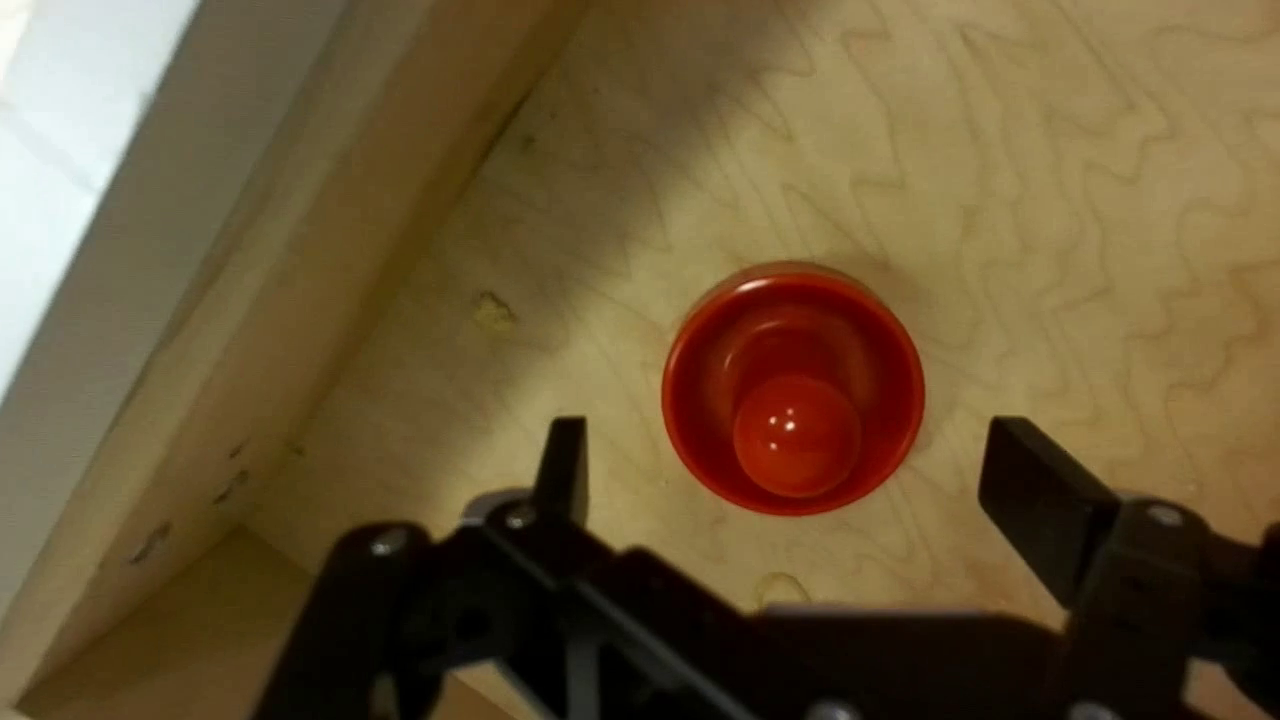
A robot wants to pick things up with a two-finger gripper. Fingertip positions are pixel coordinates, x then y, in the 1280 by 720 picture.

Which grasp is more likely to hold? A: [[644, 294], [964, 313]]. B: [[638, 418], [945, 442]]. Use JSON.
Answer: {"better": "B", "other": "slips"}

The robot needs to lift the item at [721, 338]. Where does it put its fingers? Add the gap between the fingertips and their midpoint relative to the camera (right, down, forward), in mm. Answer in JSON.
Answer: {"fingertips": [[639, 384], [957, 424]], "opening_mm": 90, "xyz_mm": [43, 12, 208]}

